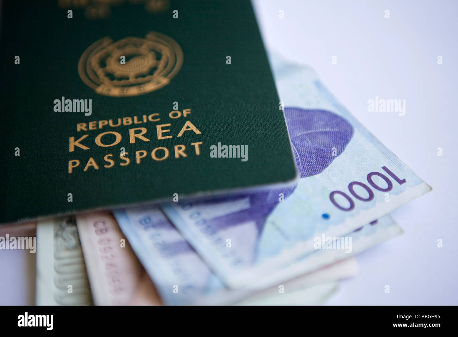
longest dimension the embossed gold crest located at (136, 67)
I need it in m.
0.036 meters.

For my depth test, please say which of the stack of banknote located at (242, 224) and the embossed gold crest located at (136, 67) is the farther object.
The embossed gold crest.

